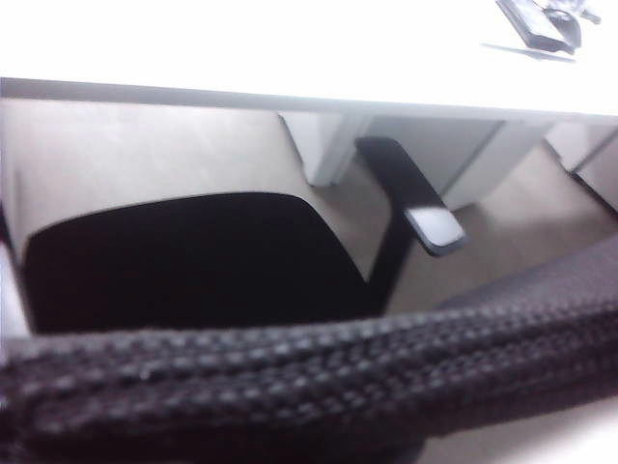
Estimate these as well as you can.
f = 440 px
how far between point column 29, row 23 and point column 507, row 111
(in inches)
Looks like 24.2 in.
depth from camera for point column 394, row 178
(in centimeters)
I'd estimate 67.2 cm.
